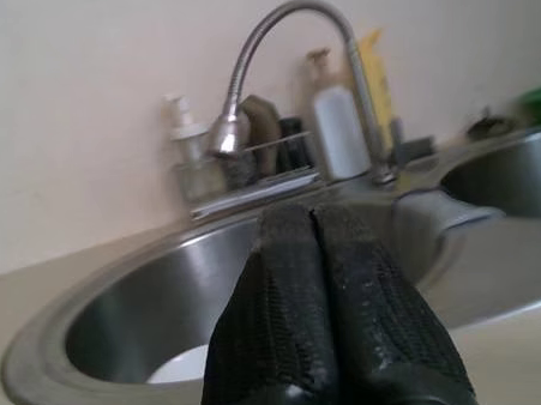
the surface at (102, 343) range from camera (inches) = 20.0
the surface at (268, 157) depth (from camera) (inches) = 26.8
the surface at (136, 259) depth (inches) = 24.2
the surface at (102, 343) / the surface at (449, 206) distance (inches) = 14.6
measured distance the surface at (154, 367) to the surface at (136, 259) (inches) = 5.1
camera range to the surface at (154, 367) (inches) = 22.1
